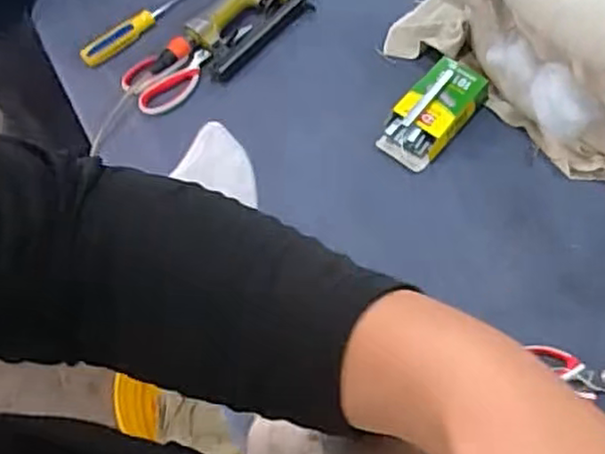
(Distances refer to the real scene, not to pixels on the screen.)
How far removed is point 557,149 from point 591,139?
43mm

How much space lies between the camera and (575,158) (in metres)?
0.750

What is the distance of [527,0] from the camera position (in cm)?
66.7

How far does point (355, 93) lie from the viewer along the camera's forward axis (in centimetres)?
90.5

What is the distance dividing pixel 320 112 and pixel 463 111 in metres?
0.202

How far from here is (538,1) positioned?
65.1cm

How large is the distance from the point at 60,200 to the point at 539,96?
0.585 m

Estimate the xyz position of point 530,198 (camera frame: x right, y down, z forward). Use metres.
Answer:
(0.276, -0.034, 0.758)

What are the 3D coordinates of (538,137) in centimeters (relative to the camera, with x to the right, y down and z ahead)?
(30.6, -11.5, 80.4)

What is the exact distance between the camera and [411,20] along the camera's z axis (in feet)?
2.976

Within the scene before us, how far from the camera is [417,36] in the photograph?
2.924 feet

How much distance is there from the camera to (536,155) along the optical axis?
0.786 m

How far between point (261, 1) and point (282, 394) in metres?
0.788

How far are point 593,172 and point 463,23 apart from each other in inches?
10.72

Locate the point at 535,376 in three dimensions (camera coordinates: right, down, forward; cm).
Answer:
(7.7, 4.9, 21.1)

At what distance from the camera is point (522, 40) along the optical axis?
2.352ft

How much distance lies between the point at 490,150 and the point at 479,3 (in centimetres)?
18.4

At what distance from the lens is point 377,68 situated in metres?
0.909
